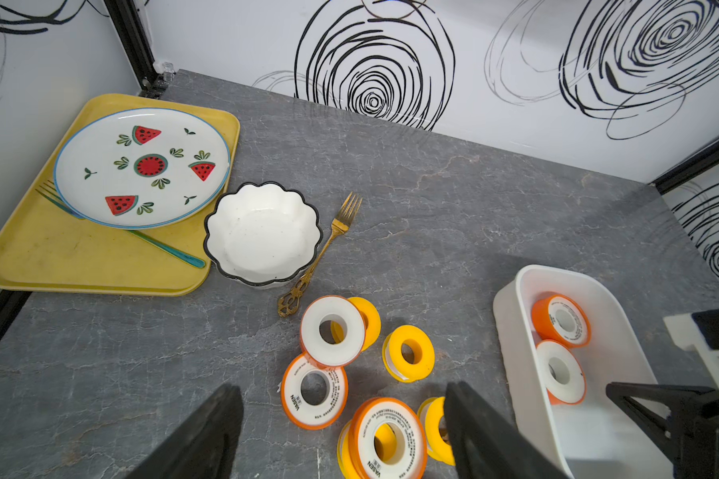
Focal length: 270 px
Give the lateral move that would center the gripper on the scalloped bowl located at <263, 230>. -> 4 inches to the left, approximately.
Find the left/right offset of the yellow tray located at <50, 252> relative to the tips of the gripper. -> Probably 13 inches to the left.
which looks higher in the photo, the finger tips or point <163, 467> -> In the photo, the finger tips appear higher than point <163, 467>.
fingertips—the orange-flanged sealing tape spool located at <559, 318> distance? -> The fingertips are 17 inches from the orange-flanged sealing tape spool located at <559, 318>.
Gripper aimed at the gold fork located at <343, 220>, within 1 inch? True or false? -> False
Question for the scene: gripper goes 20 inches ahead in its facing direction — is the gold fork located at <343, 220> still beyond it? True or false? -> False
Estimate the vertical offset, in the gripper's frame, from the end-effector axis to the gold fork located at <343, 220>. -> The gripper's vertical error to the gold fork located at <343, 220>, expressed in its own frame, is 3 inches down.
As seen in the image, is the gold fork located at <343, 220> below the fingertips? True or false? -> False.
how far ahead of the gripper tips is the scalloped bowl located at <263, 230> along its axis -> 11 inches forward.
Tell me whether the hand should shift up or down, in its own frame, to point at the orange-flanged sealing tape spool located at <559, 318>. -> To aim directly at the orange-flanged sealing tape spool located at <559, 318>, the end effector must shift, in its own frame, down.
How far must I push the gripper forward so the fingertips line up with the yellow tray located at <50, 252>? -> Around 8 inches to go.
